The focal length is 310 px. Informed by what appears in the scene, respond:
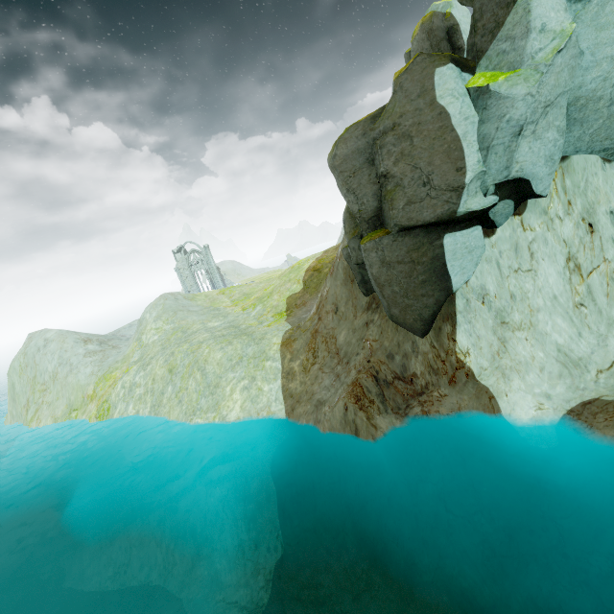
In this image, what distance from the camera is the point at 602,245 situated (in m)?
11.6

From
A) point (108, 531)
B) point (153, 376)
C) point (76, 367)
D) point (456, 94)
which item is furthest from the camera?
point (76, 367)

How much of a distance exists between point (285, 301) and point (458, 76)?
2089 centimetres

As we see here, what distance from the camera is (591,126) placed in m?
11.1

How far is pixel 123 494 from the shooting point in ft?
65.3

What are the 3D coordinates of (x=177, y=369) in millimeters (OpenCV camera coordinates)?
(-10258, 4996, 24406)

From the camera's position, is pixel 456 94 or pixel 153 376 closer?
pixel 456 94

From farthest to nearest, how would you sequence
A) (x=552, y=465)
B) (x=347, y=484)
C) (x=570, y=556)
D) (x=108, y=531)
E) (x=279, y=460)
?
1. (x=108, y=531)
2. (x=279, y=460)
3. (x=347, y=484)
4. (x=552, y=465)
5. (x=570, y=556)

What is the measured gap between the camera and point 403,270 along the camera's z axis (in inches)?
537

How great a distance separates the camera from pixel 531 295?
12.8m

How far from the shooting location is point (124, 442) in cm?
2416

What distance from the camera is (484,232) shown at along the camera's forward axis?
13953 mm

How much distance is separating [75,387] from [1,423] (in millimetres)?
17181

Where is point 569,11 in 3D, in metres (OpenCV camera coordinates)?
(9.07, -10.19, 10.61)

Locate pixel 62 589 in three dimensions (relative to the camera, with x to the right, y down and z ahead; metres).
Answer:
(-15.09, 17.46, 18.97)

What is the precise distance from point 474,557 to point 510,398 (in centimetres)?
584

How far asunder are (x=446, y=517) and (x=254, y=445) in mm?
10093

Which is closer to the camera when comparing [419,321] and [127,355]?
[419,321]

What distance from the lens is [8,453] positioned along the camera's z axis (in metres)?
30.0

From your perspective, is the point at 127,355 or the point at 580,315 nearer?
the point at 580,315

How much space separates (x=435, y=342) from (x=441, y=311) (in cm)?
149

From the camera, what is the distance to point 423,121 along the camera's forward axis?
1230cm

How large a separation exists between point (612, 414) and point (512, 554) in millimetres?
5758
